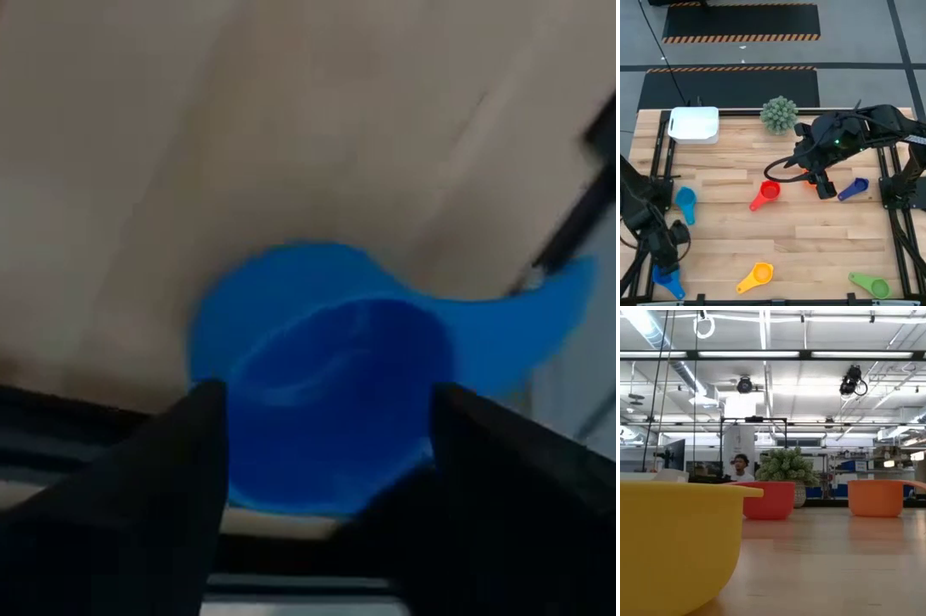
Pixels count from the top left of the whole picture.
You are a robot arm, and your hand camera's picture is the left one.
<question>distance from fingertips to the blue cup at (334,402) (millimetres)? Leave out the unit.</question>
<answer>93</answer>
